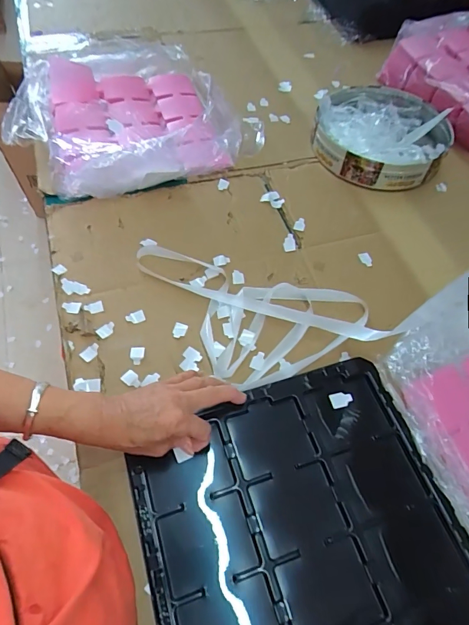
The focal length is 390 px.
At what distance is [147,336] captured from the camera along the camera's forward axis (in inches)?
22.37

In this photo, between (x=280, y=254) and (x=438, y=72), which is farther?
(x=438, y=72)

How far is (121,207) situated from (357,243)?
0.420 m

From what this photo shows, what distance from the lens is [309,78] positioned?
0.982 meters

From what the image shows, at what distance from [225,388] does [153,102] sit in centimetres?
70.9

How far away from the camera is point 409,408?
50.7cm

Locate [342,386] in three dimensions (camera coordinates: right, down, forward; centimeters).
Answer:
(14.5, 9.9, 52.7)

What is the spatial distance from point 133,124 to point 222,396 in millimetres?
622

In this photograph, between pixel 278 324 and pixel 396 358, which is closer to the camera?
pixel 396 358

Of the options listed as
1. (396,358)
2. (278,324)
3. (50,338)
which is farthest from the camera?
(50,338)

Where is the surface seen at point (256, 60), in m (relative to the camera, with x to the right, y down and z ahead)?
(0.055, -0.644, 1.005)

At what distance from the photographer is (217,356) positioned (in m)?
0.554

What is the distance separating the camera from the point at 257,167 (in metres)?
0.786

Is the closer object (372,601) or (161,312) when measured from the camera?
(372,601)

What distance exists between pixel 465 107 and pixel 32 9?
3.766ft

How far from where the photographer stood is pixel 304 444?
0.485 m

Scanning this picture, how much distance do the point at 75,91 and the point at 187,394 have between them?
29.25 inches

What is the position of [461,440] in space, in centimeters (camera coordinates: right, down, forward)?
(28.9, 16.3, 50.1)

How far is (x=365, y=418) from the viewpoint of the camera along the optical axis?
50.5 centimetres

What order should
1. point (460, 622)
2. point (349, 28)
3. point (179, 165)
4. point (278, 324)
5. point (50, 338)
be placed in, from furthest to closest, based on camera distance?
point (50, 338) > point (349, 28) > point (179, 165) > point (278, 324) > point (460, 622)

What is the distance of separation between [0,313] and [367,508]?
1.471m

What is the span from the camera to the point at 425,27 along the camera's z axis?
3.084 ft

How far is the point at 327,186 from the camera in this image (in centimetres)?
79.1
